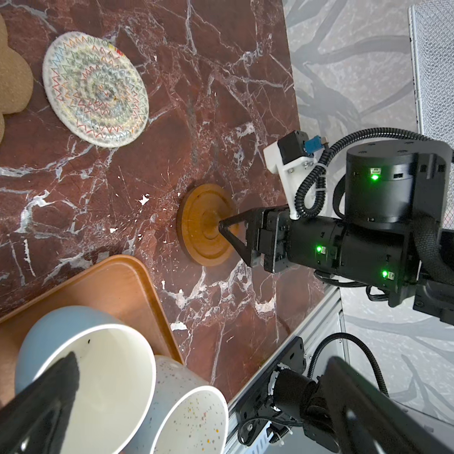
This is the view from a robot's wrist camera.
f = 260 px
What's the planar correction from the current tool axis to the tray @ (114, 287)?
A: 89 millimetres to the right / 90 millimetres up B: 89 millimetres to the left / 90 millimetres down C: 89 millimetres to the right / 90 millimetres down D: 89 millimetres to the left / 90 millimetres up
B
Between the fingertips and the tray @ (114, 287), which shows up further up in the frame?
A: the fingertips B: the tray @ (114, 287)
B
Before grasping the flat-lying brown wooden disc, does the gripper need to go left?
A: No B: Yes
A
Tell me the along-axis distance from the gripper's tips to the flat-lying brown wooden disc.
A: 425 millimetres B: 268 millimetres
B
